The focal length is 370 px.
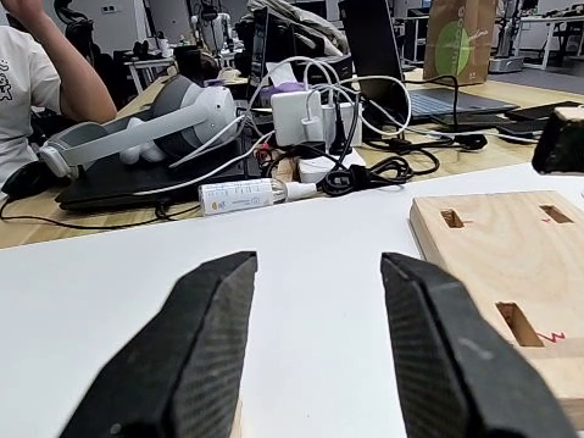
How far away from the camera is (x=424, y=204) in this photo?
36.1 cm

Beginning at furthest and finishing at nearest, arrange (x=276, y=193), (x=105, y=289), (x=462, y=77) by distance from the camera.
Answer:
1. (x=462, y=77)
2. (x=276, y=193)
3. (x=105, y=289)

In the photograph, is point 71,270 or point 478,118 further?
point 478,118

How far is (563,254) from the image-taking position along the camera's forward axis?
0.260 m

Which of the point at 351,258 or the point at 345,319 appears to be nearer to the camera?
the point at 345,319

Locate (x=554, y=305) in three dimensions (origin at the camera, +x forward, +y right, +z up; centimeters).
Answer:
(21.4, 16.2, -5.3)

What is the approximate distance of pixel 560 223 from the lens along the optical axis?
29.9 centimetres

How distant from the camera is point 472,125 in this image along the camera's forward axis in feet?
2.316

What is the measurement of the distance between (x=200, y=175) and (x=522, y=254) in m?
0.408

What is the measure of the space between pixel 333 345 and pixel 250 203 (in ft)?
0.805

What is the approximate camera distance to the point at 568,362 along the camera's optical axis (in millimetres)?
176

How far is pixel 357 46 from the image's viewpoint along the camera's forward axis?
0.928m

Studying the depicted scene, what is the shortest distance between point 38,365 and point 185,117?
1.267 ft

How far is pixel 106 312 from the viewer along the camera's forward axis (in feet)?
0.988

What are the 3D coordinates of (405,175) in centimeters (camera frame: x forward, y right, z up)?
(49.9, 15.5, 6.0)

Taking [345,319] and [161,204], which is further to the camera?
[161,204]

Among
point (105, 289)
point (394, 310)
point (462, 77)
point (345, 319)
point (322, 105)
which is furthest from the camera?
point (462, 77)

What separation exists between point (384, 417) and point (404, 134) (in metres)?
0.610

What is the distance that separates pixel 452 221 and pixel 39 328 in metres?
0.356

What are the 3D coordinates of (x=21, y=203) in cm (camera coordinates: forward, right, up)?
(57.1, -38.9, 2.0)

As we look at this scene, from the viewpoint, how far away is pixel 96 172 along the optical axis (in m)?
0.588

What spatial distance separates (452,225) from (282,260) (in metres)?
0.163

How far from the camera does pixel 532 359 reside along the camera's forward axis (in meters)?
0.180
